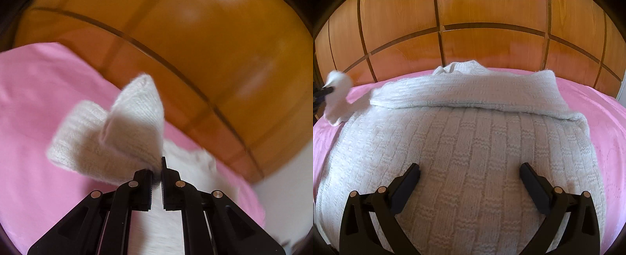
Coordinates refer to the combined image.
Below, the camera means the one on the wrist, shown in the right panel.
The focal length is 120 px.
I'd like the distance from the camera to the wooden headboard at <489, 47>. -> 32.0 cm
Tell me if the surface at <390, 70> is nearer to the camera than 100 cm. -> yes
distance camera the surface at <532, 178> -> 8.3 cm
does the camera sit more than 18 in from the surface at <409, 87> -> no
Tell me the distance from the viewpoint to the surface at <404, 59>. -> 37.5 cm
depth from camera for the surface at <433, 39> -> 31.5 cm
